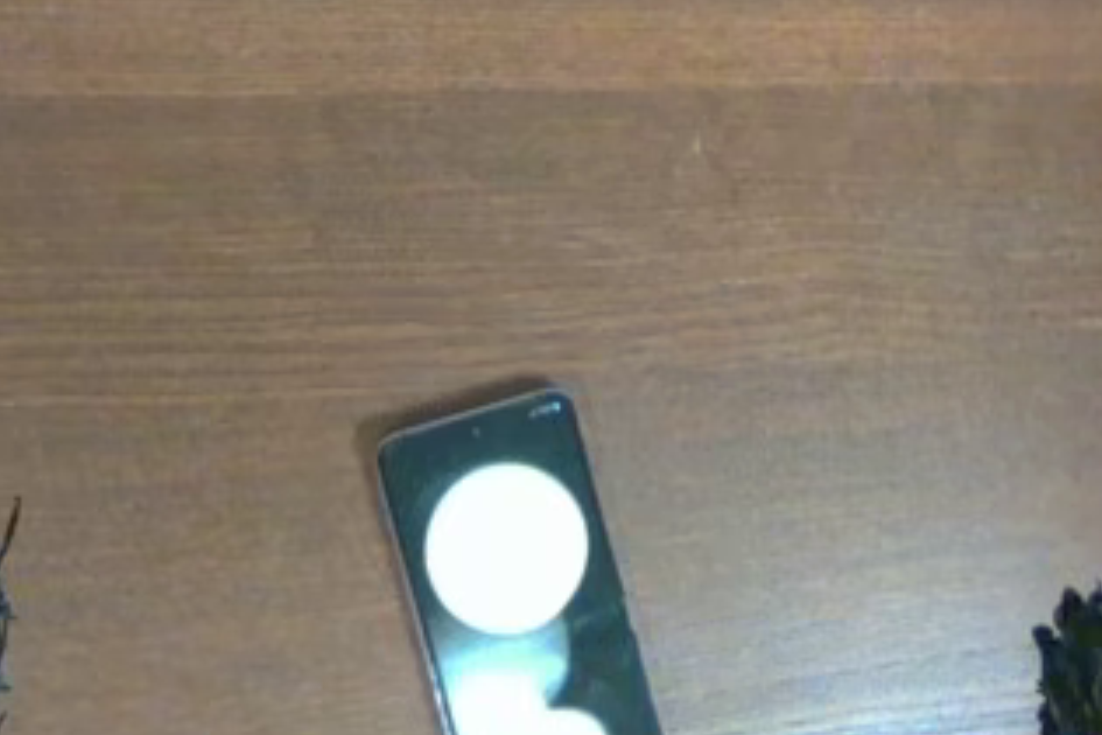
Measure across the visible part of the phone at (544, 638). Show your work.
Physical size ≈ 7.0 cm
Endpoints: (430, 669), (626, 617)
Size in pixels = √((626 − 430)² + (669 − 617)²) = 203 px
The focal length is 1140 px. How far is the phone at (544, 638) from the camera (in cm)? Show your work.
Depth = focal length × physical size / size in pixels = 1140 × 7.0 / 203 = 39.3 cm
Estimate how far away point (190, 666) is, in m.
0.365
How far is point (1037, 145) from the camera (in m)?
0.468
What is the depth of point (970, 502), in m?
0.440
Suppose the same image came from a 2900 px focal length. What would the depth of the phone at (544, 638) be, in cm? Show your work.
Depth = focal length × physical size / size in pixels = 2900 × 7.0 / 203 = 100.0 cm
